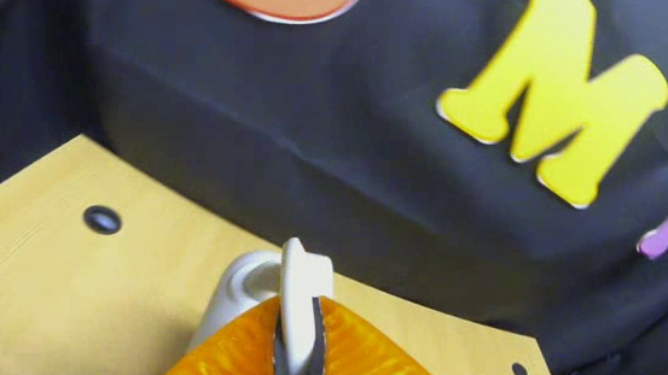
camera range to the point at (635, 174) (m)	0.525
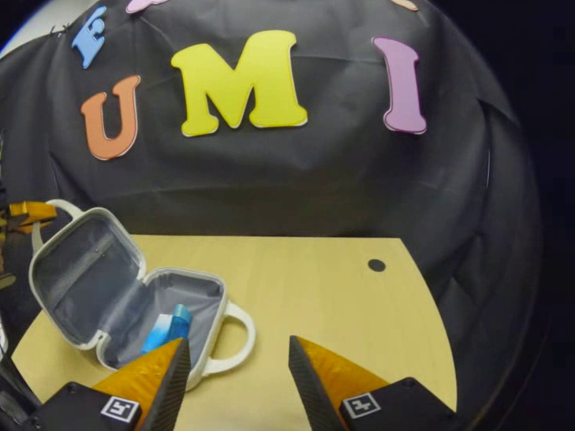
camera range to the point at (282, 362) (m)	0.417
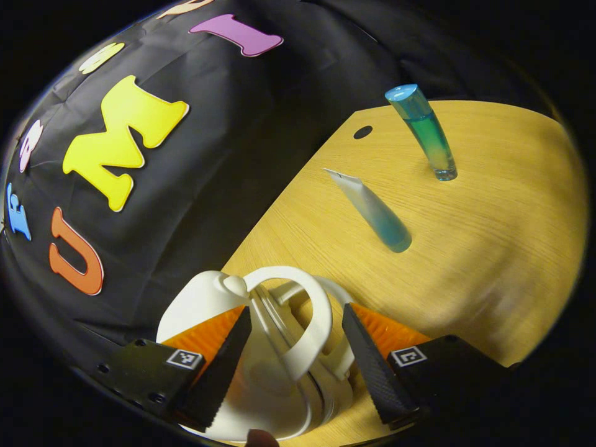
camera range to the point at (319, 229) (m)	0.340
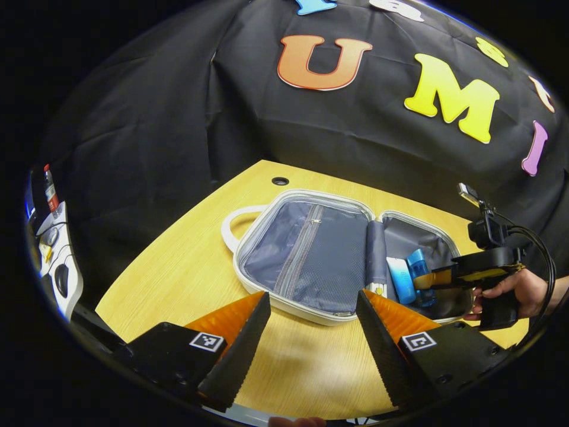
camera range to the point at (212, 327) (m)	0.088
